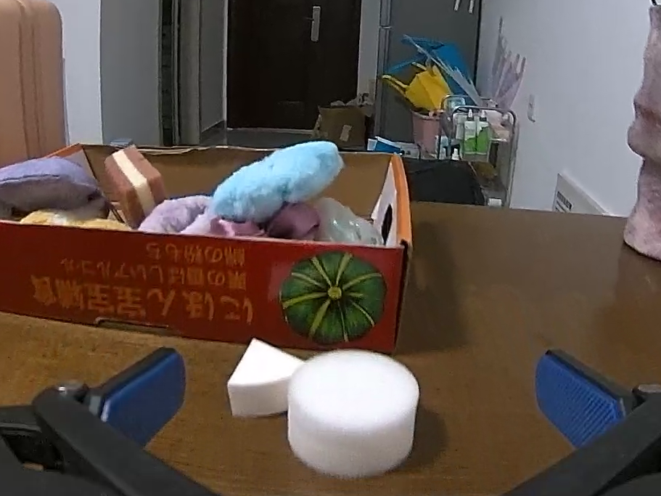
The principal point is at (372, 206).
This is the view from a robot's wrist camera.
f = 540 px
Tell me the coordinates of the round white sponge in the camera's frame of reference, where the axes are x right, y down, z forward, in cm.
-0.5, 7.6, 22.6
